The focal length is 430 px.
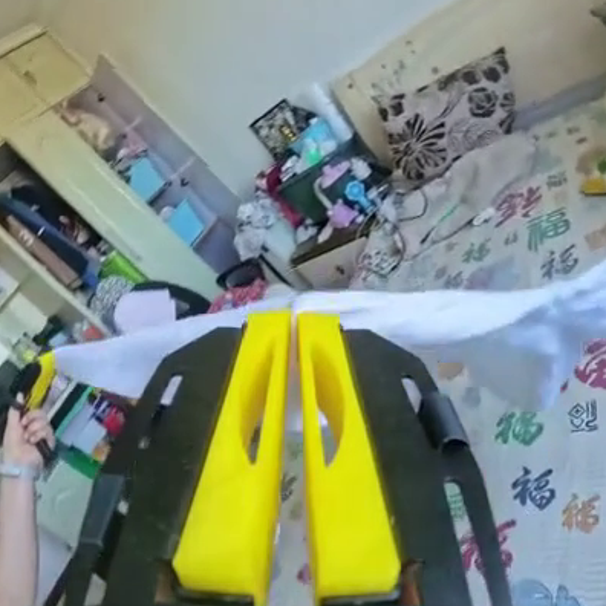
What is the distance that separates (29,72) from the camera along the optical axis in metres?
2.356

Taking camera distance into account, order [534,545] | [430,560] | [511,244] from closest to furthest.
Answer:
[430,560]
[534,545]
[511,244]

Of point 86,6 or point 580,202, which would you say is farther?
point 86,6

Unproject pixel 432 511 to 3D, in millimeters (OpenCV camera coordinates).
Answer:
(22, 35, 66)

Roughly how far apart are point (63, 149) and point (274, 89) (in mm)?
1402

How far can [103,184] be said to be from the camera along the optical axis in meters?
2.582

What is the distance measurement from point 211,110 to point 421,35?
4.542 ft

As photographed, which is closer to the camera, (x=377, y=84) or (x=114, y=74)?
(x=377, y=84)

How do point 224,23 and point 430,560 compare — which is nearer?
point 430,560

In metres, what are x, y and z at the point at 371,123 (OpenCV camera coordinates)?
(0.340, -0.889, 2.026)

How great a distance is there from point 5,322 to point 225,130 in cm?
191.3

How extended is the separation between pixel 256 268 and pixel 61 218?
55.77 inches

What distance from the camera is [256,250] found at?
2.409 m

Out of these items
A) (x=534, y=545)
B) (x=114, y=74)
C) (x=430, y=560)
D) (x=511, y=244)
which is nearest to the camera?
(x=430, y=560)

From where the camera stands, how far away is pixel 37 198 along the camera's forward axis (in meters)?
2.403

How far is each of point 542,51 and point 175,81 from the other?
6.873 feet

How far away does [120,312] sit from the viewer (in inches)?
77.20

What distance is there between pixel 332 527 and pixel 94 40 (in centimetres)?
334.3

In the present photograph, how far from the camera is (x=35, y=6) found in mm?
2274

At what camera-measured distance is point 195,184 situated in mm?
3062

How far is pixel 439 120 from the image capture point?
1.634 metres

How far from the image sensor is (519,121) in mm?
1575

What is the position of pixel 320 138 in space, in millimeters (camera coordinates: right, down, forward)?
(92, -824, 2078)
